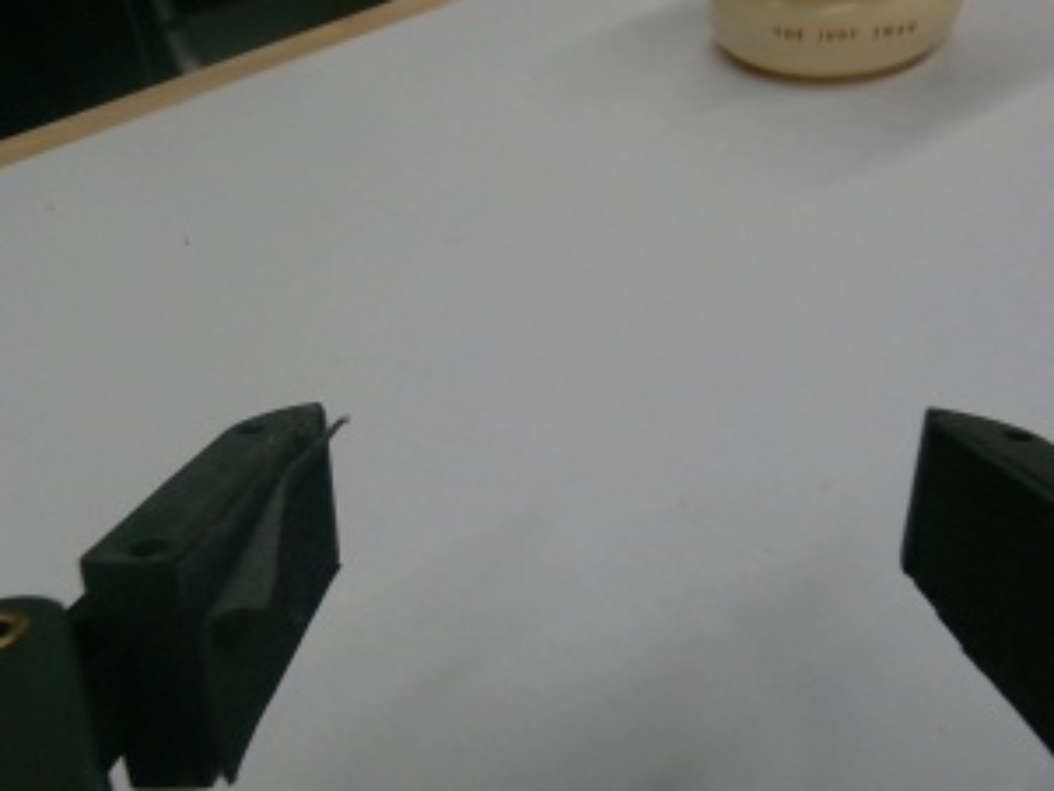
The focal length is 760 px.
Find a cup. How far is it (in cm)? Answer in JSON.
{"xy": [835, 33], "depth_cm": 29.1}
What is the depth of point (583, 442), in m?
0.196
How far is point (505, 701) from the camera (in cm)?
15.2
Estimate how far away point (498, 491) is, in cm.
18.8
